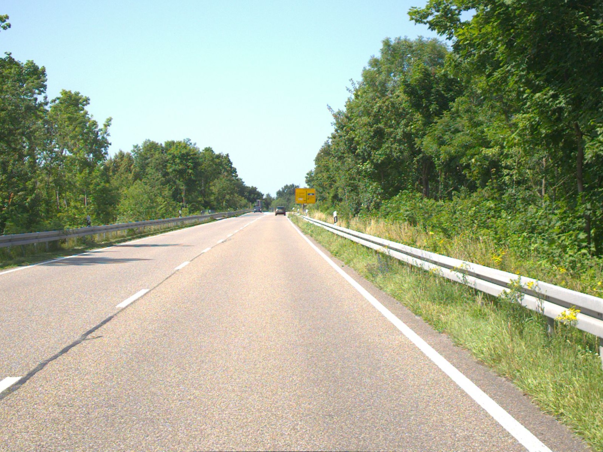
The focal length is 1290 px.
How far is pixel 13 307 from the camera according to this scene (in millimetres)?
18982

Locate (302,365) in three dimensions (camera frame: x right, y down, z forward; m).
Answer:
(0.01, 1.32, 12.30)

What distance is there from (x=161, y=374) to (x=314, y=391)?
169cm

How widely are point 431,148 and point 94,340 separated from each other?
167ft

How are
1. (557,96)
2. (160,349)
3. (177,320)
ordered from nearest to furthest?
(160,349), (177,320), (557,96)

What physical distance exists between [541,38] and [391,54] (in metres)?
44.6

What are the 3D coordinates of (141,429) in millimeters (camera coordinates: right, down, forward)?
(-1075, 1361, 8660)

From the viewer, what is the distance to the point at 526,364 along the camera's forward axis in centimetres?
1100

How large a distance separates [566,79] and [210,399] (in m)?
18.6

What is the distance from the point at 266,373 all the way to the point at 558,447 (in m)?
3.96

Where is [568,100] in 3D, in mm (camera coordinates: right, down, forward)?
(5334, -2493, 25922)

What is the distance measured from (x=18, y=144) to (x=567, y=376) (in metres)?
60.9

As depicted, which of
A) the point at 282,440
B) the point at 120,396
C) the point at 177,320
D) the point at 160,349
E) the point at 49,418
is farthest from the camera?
the point at 177,320

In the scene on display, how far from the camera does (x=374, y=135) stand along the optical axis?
71.0 metres

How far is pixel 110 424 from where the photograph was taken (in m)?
8.90

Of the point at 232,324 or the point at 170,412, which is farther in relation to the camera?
the point at 232,324

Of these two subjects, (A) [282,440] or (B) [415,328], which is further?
(B) [415,328]

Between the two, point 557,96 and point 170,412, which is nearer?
point 170,412

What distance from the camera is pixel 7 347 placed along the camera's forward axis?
44.7ft

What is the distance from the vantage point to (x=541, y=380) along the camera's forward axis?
33.1 feet

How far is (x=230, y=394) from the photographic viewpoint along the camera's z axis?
10288mm

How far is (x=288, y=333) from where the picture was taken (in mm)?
15151

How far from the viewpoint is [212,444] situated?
323 inches
